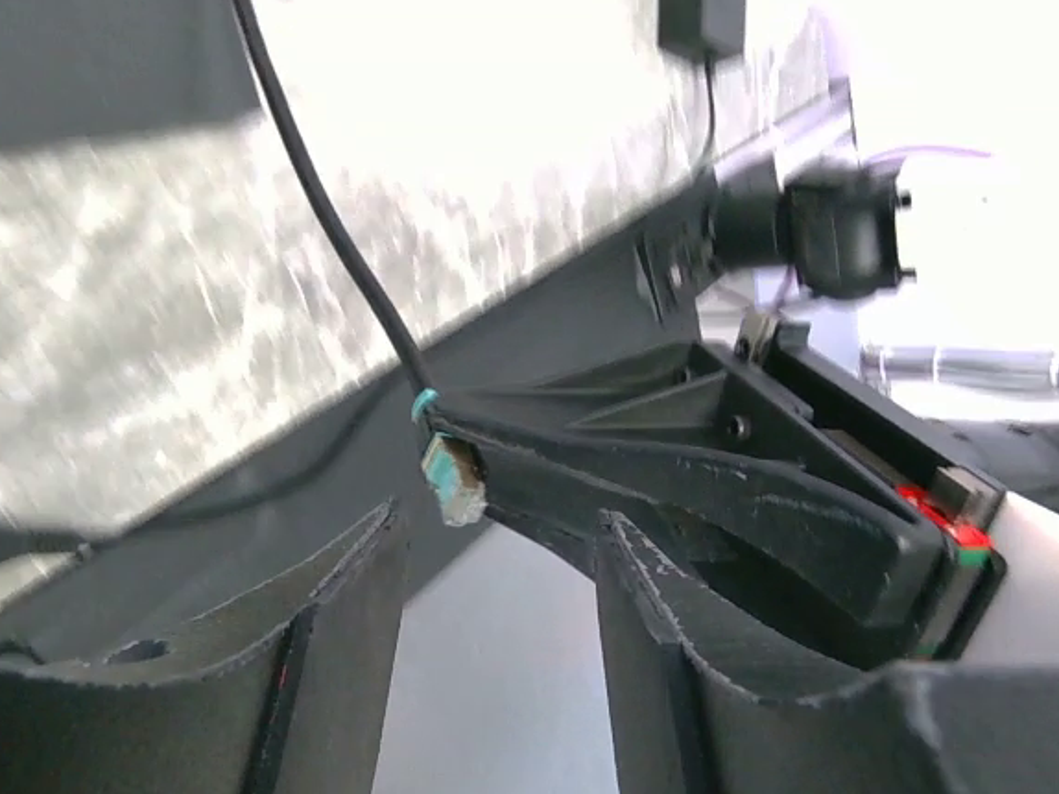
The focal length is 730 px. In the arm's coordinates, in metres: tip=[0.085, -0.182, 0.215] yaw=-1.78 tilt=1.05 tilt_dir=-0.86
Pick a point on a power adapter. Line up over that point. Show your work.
Power adapter: pixel (703, 21)
Spot straight below the gripper: (148, 434)
Error right in the picture ~ 0.335 m
Error up in the picture ~ 0.250 m
Picture right, in the arm's axes = (cos(yaw), sin(yaw)) = (cos(-1.78), sin(-1.78)) = (-0.208, -0.978)
Picture up, in the arm's axes = (-sin(yaw), cos(yaw)) = (0.978, -0.208)
Move = error right * picture right + error up * picture up = 0.335 * (-0.208, -0.978) + 0.250 * (0.978, -0.208) = (0.175, -0.380) m
New position = tip + move = (0.085, -0.182) + (0.175, -0.380) = (0.260, -0.562) m
Distance to move = sqrt(0.175**2 + (-0.380)**2) = 0.418 m
Already lined up (within 0.02 m)? 0.418 >= 0.02, so no
